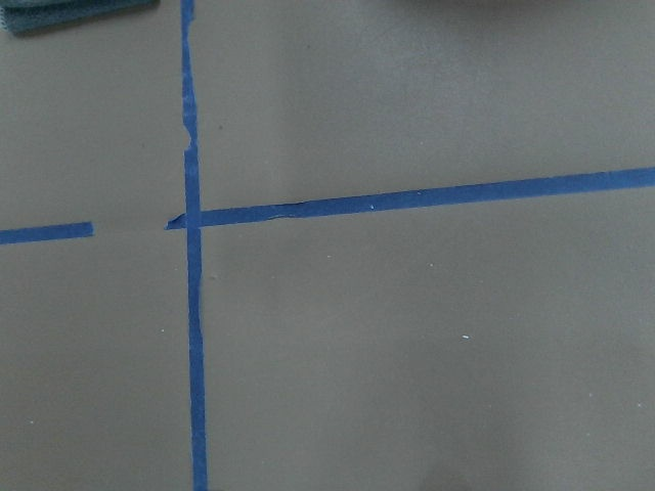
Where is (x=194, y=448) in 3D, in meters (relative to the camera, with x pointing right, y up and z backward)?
(-0.082, -0.125, -0.288)

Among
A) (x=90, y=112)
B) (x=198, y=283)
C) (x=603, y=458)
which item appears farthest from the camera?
(x=90, y=112)

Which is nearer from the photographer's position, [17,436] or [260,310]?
[260,310]

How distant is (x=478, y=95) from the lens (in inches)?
10.61

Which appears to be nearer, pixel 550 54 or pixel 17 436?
pixel 550 54

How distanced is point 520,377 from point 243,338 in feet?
0.523

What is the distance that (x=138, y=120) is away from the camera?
0.312m

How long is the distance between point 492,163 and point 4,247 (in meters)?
0.326

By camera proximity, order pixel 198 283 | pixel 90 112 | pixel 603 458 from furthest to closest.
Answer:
pixel 90 112 > pixel 198 283 > pixel 603 458

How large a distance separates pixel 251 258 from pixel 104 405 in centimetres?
13.6

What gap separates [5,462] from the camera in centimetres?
31.5

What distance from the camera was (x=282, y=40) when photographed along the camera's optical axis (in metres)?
0.296

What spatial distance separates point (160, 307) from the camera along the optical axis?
0.300 m

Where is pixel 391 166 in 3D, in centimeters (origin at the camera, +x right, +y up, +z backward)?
(3.7, 4.5, -27.7)

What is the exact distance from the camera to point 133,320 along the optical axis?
0.994ft

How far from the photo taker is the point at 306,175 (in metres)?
0.286

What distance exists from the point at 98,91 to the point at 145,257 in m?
0.119

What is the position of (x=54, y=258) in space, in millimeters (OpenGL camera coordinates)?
(-184, -10, -318)

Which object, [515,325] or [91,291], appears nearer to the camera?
[515,325]

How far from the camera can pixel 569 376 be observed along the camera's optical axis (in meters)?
0.250

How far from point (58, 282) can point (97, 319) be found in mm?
39

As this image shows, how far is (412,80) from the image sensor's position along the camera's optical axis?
0.911ft
